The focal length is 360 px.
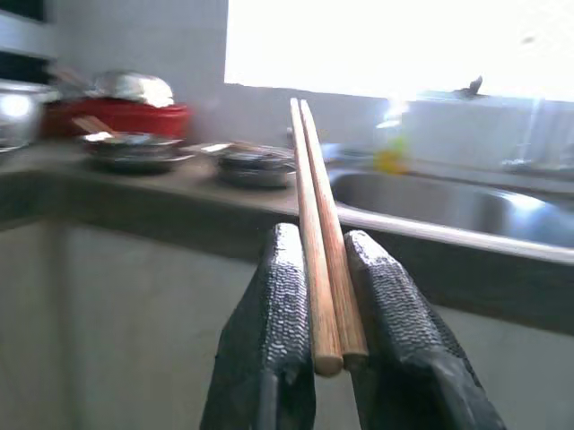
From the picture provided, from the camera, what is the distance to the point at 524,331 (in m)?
0.445

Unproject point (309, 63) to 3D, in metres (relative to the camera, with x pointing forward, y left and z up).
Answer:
(1.019, -0.061, 0.414)

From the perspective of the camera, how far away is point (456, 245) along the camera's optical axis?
0.428 meters

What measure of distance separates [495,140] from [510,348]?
1.927 ft

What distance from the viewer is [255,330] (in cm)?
6.1

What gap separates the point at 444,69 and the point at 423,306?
1.025 meters

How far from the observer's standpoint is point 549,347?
0.444m

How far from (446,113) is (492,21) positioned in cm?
24.7

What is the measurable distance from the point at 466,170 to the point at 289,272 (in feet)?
3.132

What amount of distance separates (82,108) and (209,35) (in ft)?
1.263

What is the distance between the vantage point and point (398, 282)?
7.0 cm

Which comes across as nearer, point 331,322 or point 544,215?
point 331,322

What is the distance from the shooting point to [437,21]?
91.8 centimetres

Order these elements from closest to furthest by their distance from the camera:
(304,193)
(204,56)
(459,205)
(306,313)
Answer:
(306,313) < (304,193) < (459,205) < (204,56)

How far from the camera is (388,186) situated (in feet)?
2.934

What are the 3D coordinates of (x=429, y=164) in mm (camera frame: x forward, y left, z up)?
(928, -357, 120)

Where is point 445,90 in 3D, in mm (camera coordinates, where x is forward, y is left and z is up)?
(948, -408, 313)

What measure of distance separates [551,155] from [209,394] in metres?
1.033

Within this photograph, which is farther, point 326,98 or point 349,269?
point 326,98

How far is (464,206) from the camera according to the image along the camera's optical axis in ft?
2.828

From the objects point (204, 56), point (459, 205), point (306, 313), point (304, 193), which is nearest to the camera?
point (306, 313)

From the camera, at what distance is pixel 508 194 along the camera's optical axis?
2.680 ft
